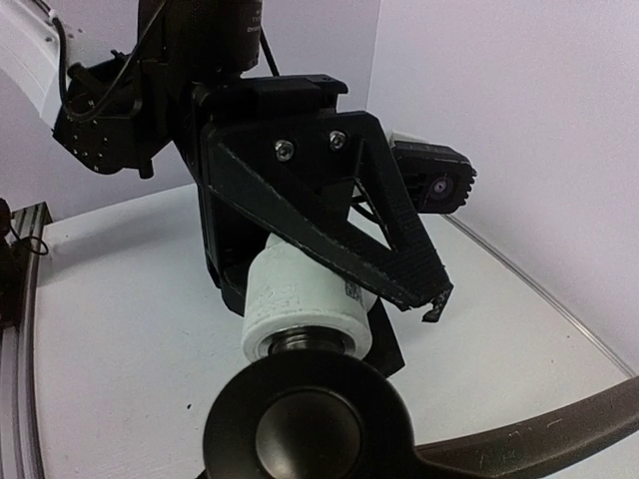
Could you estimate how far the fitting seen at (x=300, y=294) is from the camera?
93 millimeters

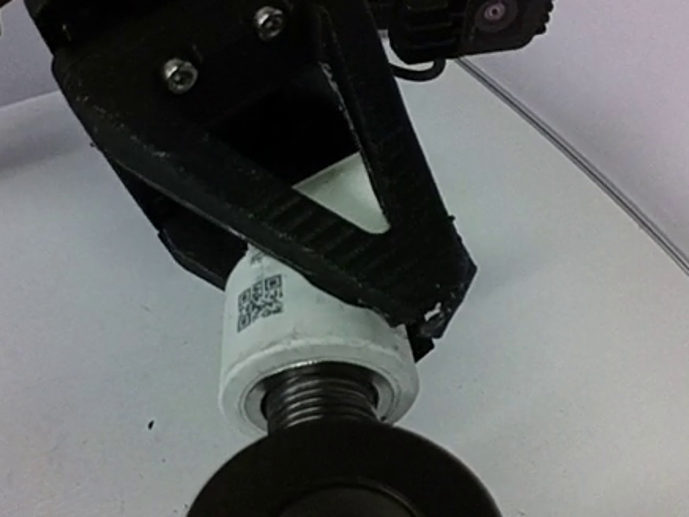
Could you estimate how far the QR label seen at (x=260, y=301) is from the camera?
99 millimeters

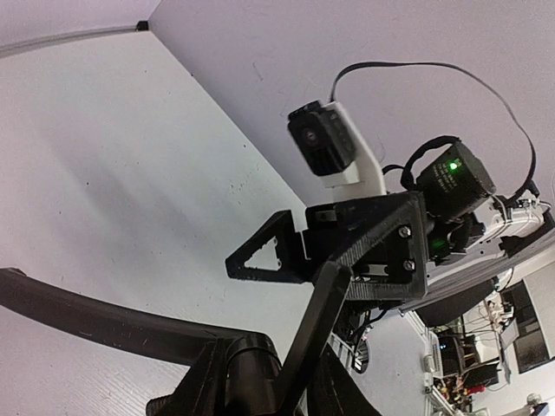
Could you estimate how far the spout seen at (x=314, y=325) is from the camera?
82 millimeters

